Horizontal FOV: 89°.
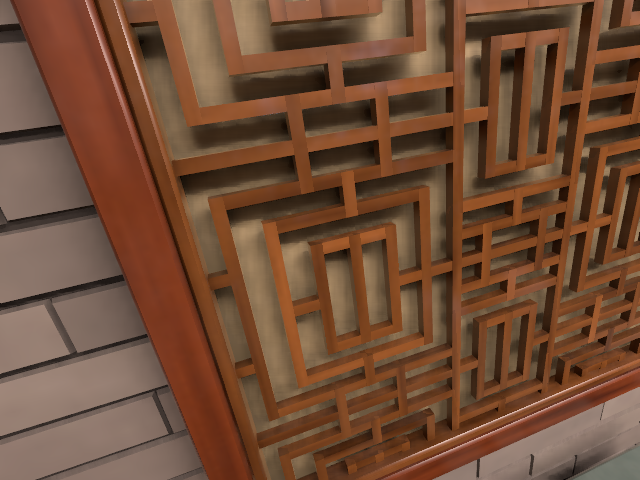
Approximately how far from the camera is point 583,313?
0.472 metres

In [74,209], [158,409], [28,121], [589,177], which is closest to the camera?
[28,121]

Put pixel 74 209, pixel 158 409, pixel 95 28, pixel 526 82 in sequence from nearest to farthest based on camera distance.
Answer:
pixel 95 28
pixel 74 209
pixel 526 82
pixel 158 409

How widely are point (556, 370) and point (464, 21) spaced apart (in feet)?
1.568

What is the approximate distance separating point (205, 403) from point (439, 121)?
0.325 m

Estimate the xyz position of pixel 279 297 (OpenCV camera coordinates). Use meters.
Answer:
(-0.037, 0.052, 0.297)

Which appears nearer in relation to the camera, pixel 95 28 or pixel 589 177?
pixel 95 28

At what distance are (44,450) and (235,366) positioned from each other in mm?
203

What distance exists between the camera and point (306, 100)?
25.1cm

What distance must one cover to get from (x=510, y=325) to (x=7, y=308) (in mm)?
510

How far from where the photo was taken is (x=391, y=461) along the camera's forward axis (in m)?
0.408

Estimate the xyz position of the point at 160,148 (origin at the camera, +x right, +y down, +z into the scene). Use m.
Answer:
(-0.109, -0.062, 0.223)

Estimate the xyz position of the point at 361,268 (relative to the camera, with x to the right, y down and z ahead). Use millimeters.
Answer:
(40, 27, 312)

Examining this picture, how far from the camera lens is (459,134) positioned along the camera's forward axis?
297mm

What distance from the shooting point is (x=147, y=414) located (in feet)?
1.102

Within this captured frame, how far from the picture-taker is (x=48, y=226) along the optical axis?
25.8cm

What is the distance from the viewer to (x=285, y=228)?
0.278 meters

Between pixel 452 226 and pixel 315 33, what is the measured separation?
0.701ft

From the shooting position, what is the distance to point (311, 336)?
34.9cm

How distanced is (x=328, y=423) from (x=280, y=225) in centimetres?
26.7

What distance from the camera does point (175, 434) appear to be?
1.174 feet

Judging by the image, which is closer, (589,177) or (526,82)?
(526,82)

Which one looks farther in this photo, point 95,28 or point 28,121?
point 28,121
